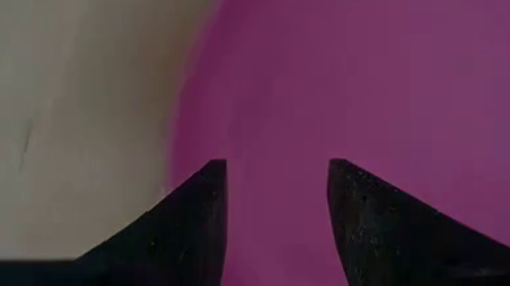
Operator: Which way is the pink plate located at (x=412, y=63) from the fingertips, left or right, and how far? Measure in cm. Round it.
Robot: Right 6cm
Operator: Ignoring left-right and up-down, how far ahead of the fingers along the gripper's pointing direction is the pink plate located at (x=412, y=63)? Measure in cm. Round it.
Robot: 7cm
